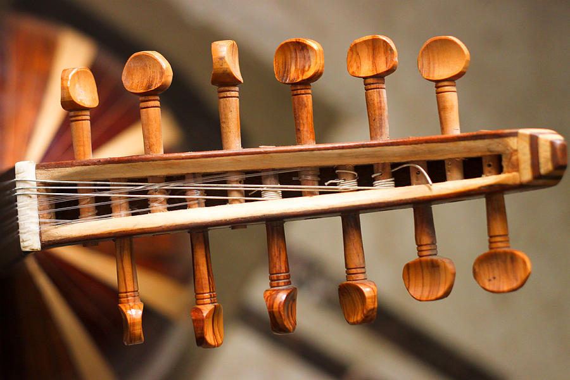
[request] open gripper how much for the carved wooden tip at (501, 270)? Tell me briefly.
[reply] The physical width of the carved wooden tip at (501, 270) comes out to 24 millimetres.
